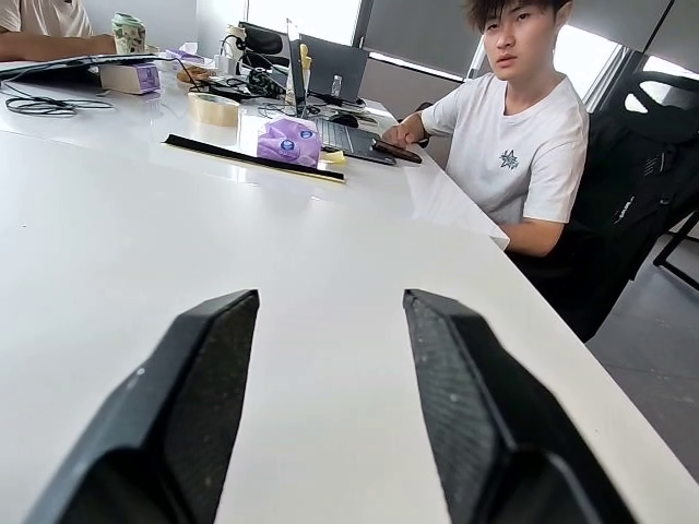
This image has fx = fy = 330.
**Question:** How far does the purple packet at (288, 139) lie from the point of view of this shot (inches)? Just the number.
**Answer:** 23.2

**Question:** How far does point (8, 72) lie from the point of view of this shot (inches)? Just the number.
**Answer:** 25.4

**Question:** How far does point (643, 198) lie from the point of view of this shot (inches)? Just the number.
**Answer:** 32.2

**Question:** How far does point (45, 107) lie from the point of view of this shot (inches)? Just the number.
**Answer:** 22.7

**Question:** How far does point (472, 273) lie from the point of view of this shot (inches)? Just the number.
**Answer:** 17.0

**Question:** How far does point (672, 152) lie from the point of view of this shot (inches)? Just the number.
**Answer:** 31.4

